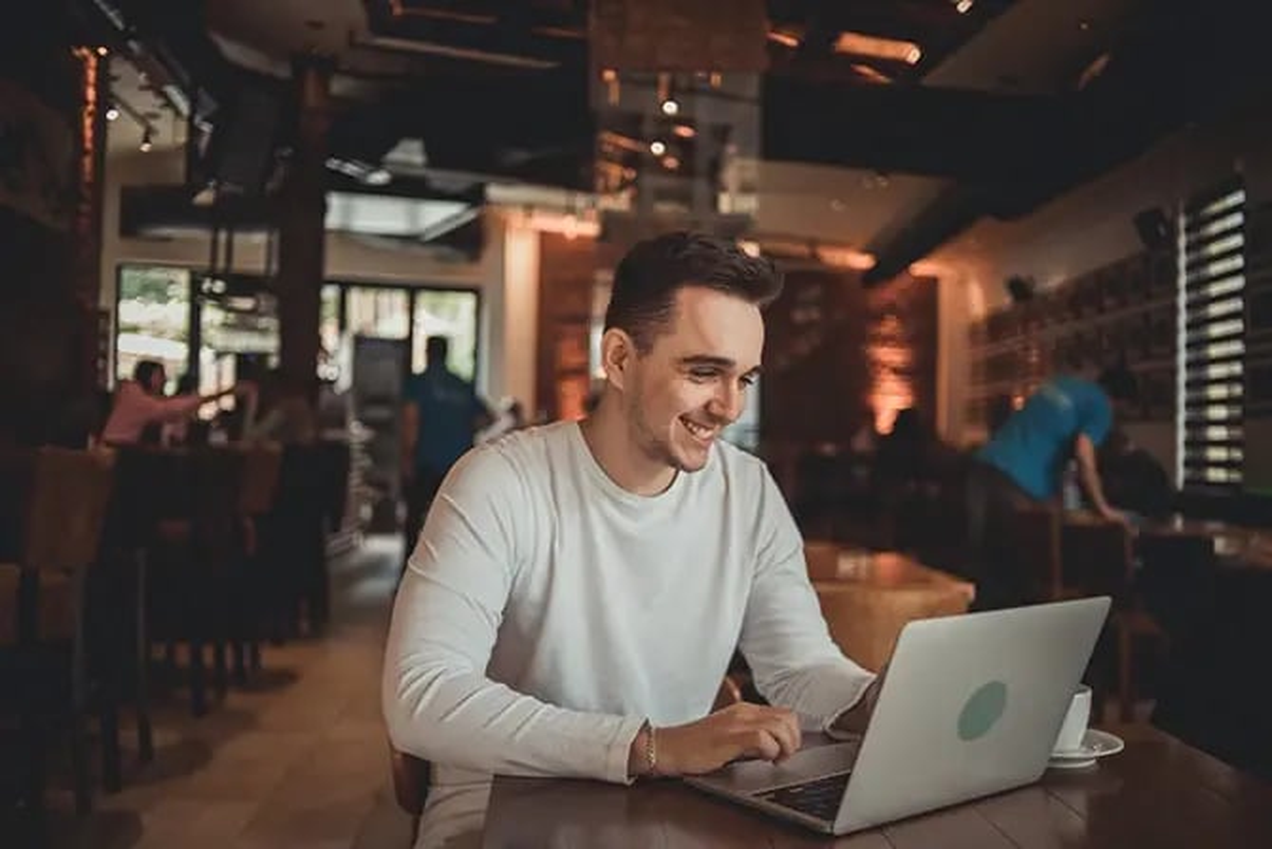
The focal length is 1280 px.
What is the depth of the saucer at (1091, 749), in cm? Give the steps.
Opposite edges: (1049, 766), (1117, 735)
True span ≈ 8.5 cm
Span in the image = sqrt((1117 - 1049)^2 + (766 - 735)^2) = 75 px
Distance from the camera = focal length * true span / span in the image = 1280 * 8.5 / 75 = 145.1 cm
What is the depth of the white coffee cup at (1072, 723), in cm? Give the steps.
Opposite edges: (1086, 685), (1063, 752)
True span ≈ 8.0 cm
Span in the image = sqrt((1086 - 1063)^2 + (752 - 685)^2) = 71 px
Distance from the camera = focal length * true span / span in the image = 1280 * 8.0 / 71 = 144.2 cm
